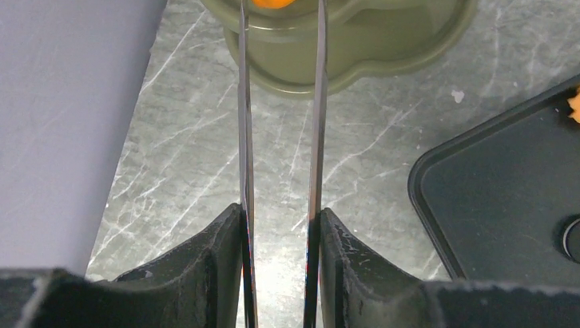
### Which sits in front relative to the camera, the spot at pixel <137, 191> or the spot at pixel <14, 112>? Answer in a sentence.
Looking at the spot at pixel <137, 191> and the spot at pixel <14, 112>, what sits nearer the lens is the spot at pixel <14, 112>.

### The spot at pixel <66, 268> is how far from the camera? Measure in m. Answer in a sentence.
Measured from the camera, the spot at pixel <66, 268> is 0.403 metres away.

### what is distance of the spot at pixel <299, 152> to the camera
Measure in m. Answer in a sentence.
Measured from the camera, the spot at pixel <299, 152> is 0.360 metres away.

### What is the distance between the camera and the spot at pixel <566, 128>? Measure in m. Answer in a sentence.
The photo places the spot at pixel <566, 128> at a depth of 0.316 metres.

### I need to know if the spot at pixel <87, 237> is closer than 0.6 metres to the camera. Answer yes or no.
Yes

### What's the camera depth reading for the spot at pixel <468, 107>? Measure in m. Answer in a sentence.
The estimated depth of the spot at pixel <468, 107> from the camera is 0.331 metres.

### How far from the spot at pixel <66, 268> is the spot at pixel <14, 112>? Measure in m. Answer in a sentence.
A string stretched from the spot at pixel <14, 112> to the spot at pixel <66, 268> would measure 0.203 metres.

